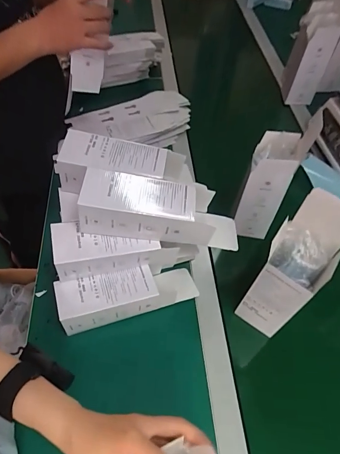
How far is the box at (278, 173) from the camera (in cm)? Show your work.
Edge pixels: (320, 109), (252, 238)
Physical size ≈ 27.3 cm
Size in pixels = sqrt((320 - 252)^2 + (238 - 109)^2) = 146 px
Focal length ≈ 330 px
Depth = focal length * physical size / size in pixels = 330 * 27.3 / 146 = 61.7 cm
